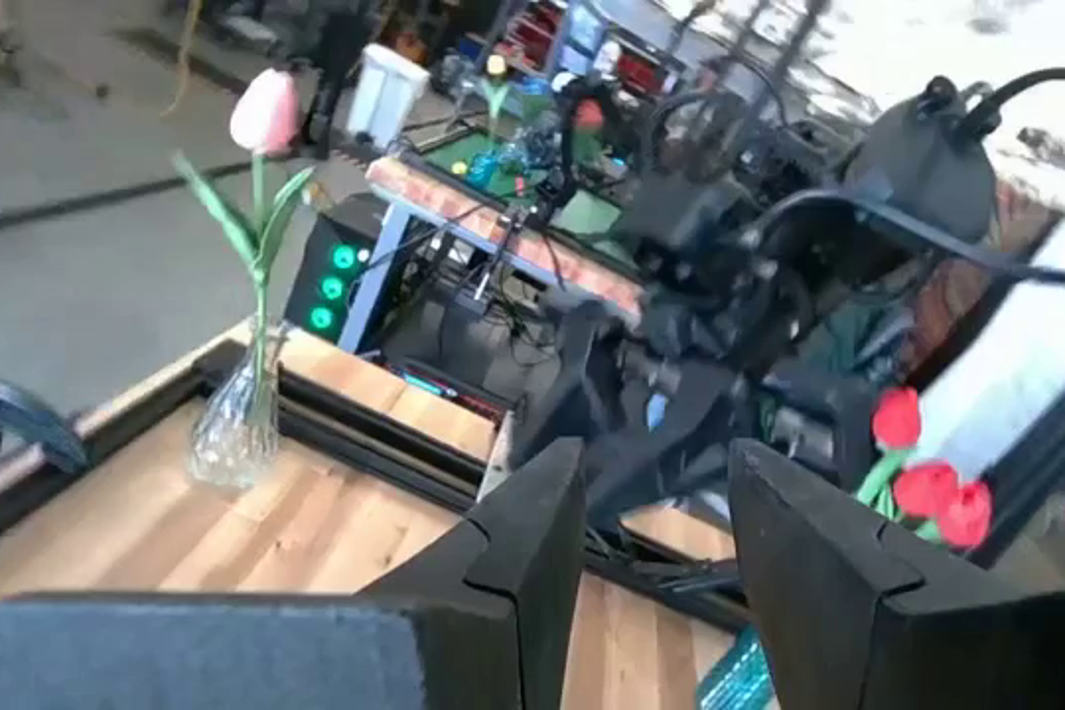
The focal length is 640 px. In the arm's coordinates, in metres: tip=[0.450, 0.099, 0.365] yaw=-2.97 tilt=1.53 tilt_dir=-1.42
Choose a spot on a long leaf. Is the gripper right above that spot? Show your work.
Long leaf: at (239, 233)
Where the gripper would land: below the picture
Error right in the picture ≈ -0.217 m
Error up in the picture ≈ 0.325 m
Picture right, in the arm's axes = (cos(yaw), sin(yaw)) = (cos(-2.97), sin(-2.97)) = (-0.985, -0.171)
Picture up, in the arm's axes = (-sin(yaw), cos(yaw)) = (0.171, -0.985)
Move = error right × picture right + error up × picture up = -0.217 × (-0.985, -0.171) + 0.325 × (0.171, -0.985) = (0.269, -0.283) m
Goal = tip + move = (0.450, 0.099) + (0.269, -0.283) = (0.719, -0.184) m
Distance to move = √(0.269² + (-0.283)²) = 0.390 m
Lined up (within 0.02 m)? 0.390 ≥ 0.02, so no
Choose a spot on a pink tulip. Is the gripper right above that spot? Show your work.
Pink tulip: at (267, 111)
Where the gripper would land: below the picture
Error right in the picture ≈ -0.221 m
Error up in the picture ≈ 0.327 m
Picture right, in the arm's axes = (cos(yaw), sin(yaw)) = (cos(-2.97), sin(-2.97)) = (-0.985, -0.171)
Picture up, in the arm's axes = (-sin(yaw), cos(yaw)) = (0.171, -0.985)
Move = error right × picture right + error up × picture up = -0.221 × (-0.985, -0.171) + 0.327 × (0.171, -0.985) = (0.274, -0.284) m
Goal = tip + move = (0.450, 0.099) + (0.274, -0.284) = (0.724, -0.185) m
Distance to move = √(0.274² + (-0.284)²) = 0.395 m
Lined up (within 0.02 m)? 0.395 ≥ 0.02, so no
